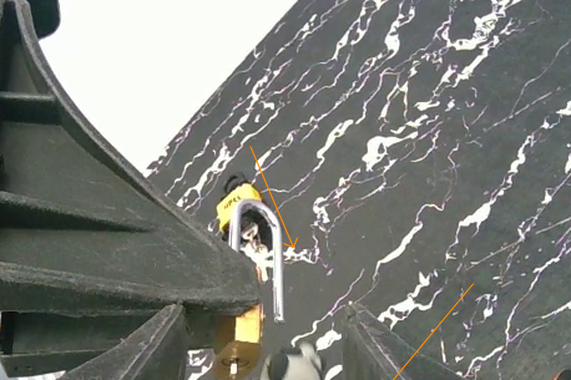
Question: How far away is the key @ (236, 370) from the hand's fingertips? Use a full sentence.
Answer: Distance from the claw tips to the key @ (236, 370) is estimated at 1.0 inches.

